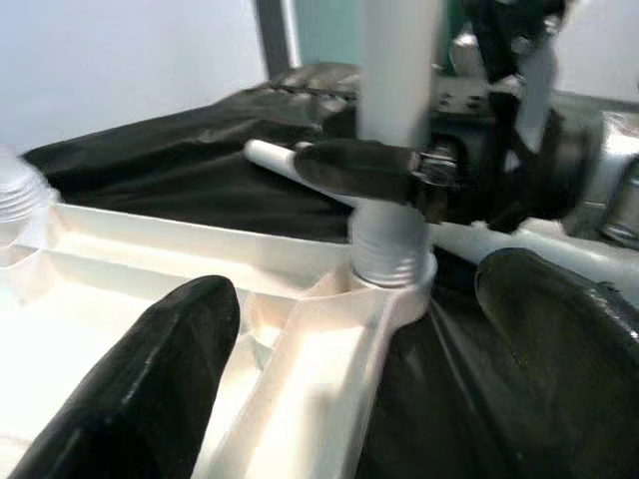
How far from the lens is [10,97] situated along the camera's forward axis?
0.441m

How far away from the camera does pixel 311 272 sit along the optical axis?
0.259 m

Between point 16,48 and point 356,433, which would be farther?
point 16,48

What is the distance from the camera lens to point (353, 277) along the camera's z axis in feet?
0.764

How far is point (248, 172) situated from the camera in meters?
0.371

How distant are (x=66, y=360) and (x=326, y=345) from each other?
141 millimetres

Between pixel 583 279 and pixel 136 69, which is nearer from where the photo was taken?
pixel 583 279

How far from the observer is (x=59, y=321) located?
23.7 centimetres

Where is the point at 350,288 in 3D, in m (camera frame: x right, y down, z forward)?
(0.016, 0.029, 0.240)

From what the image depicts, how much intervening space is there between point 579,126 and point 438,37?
0.063 m

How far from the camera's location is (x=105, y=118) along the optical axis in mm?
535

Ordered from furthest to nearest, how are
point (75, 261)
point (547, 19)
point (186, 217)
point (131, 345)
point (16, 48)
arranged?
point (16, 48), point (186, 217), point (75, 261), point (547, 19), point (131, 345)

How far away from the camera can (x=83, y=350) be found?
0.220m

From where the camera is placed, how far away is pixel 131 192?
361 mm

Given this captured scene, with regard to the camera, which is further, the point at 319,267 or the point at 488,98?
the point at 319,267

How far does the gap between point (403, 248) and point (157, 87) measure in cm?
52.1

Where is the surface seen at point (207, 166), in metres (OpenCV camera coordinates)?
(-0.111, -0.070, 0.385)

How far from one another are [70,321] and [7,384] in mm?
42

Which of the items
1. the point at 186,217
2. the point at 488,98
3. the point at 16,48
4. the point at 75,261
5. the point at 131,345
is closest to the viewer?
the point at 131,345

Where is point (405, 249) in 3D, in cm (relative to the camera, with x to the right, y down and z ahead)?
(4.3, 0.5, 21.4)

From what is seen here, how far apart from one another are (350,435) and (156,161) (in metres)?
0.334

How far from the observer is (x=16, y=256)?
0.859 ft

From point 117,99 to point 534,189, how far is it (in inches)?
21.85
